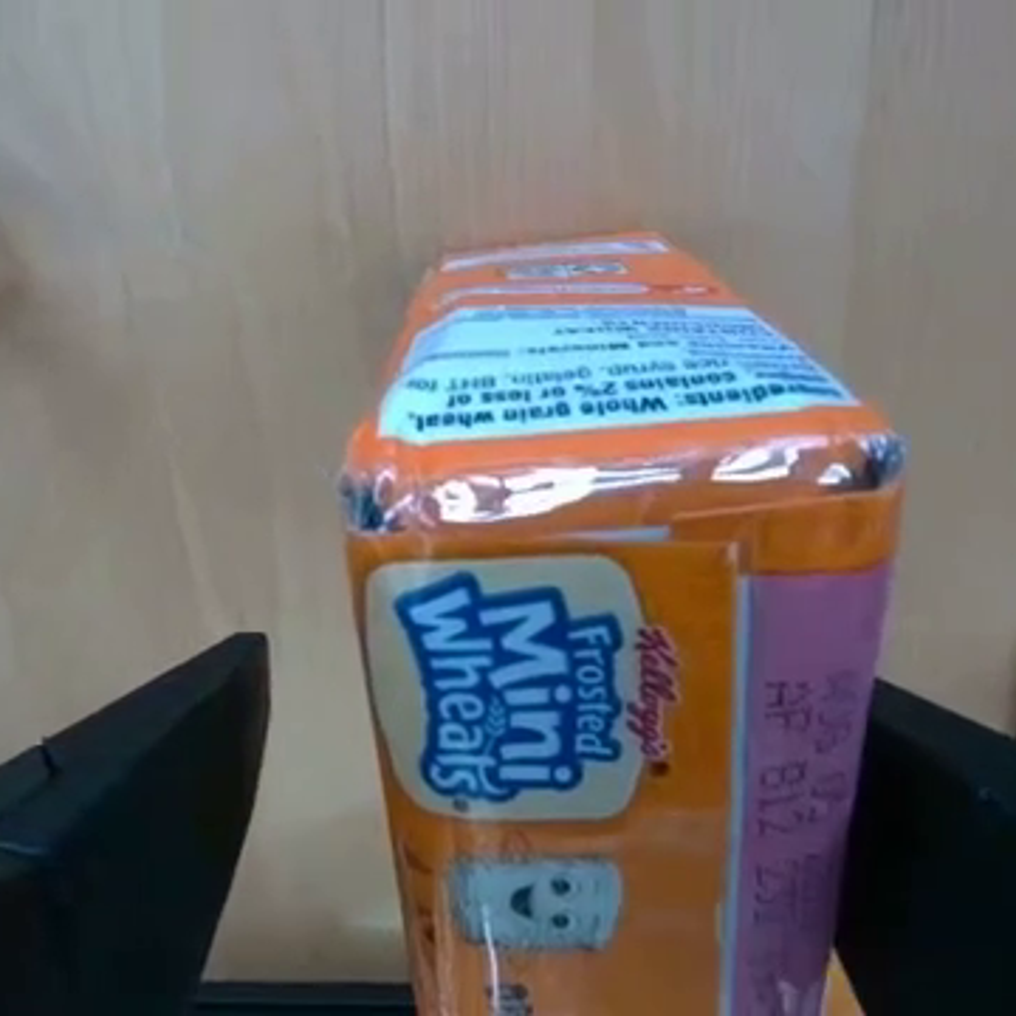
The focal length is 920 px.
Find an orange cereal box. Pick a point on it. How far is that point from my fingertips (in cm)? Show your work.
Where the fingertips would meet: pixel (508, 677), depth ~ 11.0 cm
Orange cereal box: pixel (613, 568), depth ~ 6.4 cm
Forward = object depth - fingertip depth = 6.4 - 11.0 = -4.6 cm
Right of the fingertips ~ 0.3 cm
Down from the fingertips ~ -1.5 cm
Total distance = sqrt(forward**2 + right**2 + down**2) = sqrt((-4.6)**2 + 0.3**2 + (-1.5)**2) = 4.8 cm
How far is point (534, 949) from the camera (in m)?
0.079
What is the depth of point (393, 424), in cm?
7.2
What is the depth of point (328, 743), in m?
0.227
